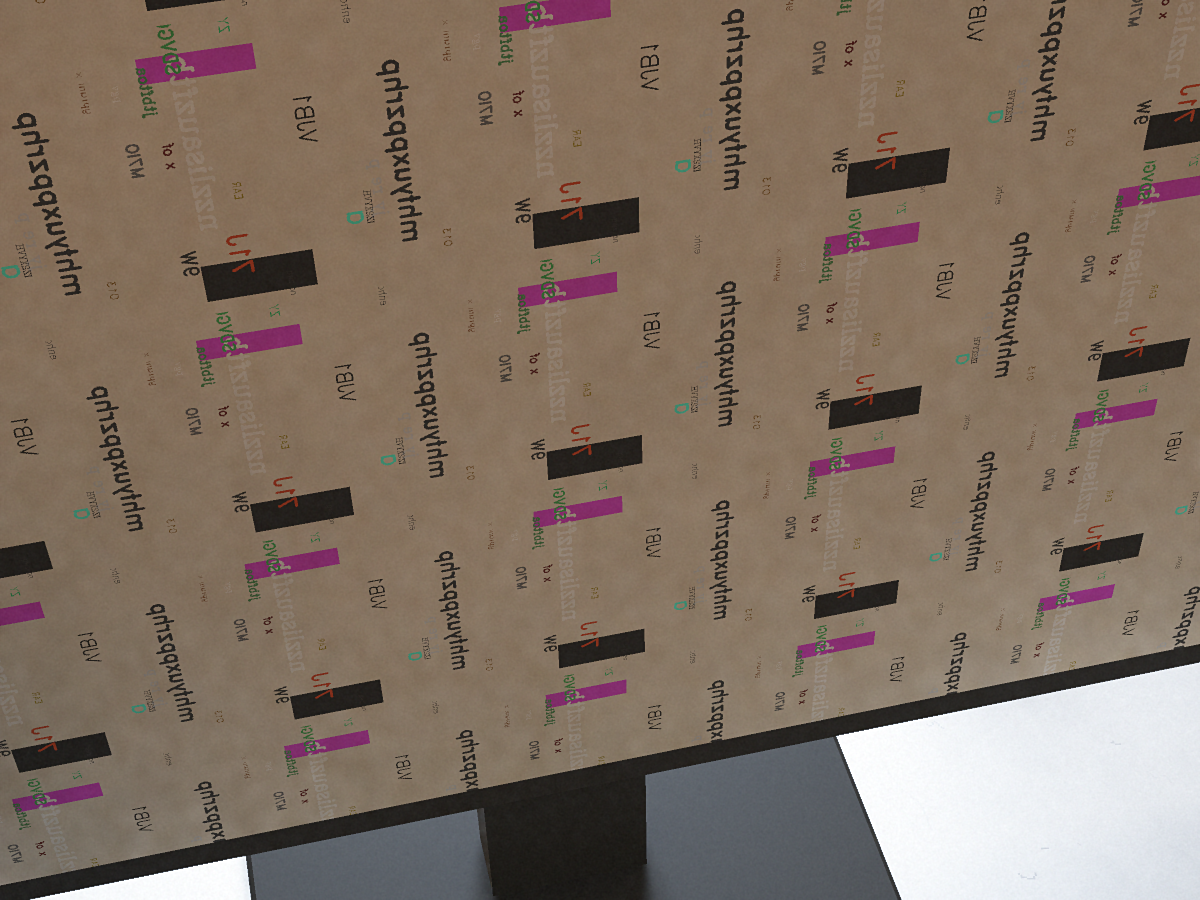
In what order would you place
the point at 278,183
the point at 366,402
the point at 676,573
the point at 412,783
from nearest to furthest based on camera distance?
the point at 278,183 → the point at 366,402 → the point at 676,573 → the point at 412,783

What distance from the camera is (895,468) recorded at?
22.69 inches

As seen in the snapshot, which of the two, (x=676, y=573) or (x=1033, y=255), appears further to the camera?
(x=676, y=573)

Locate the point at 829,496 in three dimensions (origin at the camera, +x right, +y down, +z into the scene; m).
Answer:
(0.066, 0.013, 0.578)

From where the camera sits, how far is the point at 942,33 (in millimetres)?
475

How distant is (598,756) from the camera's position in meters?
0.637

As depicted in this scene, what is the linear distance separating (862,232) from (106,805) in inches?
11.14

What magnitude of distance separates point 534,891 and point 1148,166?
33.2 centimetres

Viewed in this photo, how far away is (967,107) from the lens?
492 millimetres

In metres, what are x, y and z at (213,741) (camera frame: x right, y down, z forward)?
(-0.114, 0.086, 0.590)

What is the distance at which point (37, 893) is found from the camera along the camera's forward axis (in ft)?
2.035

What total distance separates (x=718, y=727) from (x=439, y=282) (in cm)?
21.3

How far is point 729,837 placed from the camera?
27.93 inches

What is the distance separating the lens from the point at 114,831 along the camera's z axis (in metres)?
0.608

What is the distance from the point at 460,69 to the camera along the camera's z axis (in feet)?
1.482

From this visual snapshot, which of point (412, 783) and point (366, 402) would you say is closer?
point (366, 402)

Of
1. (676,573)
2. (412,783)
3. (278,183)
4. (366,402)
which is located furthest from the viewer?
(412,783)

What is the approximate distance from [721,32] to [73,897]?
41.7 cm

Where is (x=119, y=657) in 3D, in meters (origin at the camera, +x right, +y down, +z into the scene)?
(-0.134, 0.058, 0.556)

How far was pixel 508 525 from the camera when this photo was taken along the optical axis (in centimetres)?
55.6

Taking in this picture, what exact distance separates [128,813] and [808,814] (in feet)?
0.805

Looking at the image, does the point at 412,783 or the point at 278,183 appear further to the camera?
the point at 412,783

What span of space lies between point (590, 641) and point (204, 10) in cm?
24.2
